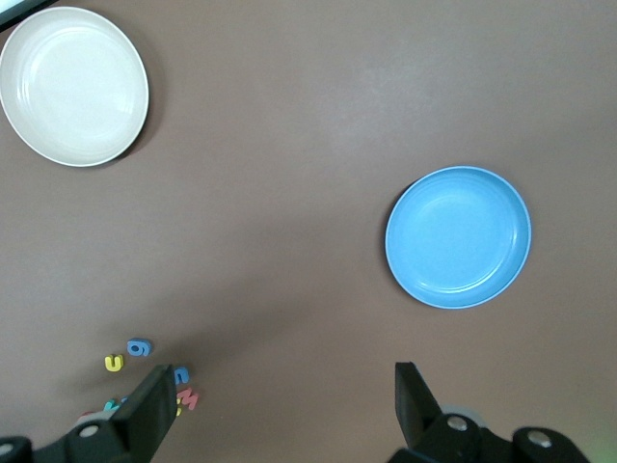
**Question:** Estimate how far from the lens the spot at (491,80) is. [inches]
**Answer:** 19 in, roughly.

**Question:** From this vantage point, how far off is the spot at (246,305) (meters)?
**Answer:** It's 0.55 m away.

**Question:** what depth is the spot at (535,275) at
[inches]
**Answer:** Approximately 21 in.

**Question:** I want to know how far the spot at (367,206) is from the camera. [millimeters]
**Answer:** 525 mm.

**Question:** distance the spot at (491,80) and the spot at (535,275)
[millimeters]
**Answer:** About 281 mm.

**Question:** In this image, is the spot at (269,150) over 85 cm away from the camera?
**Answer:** No

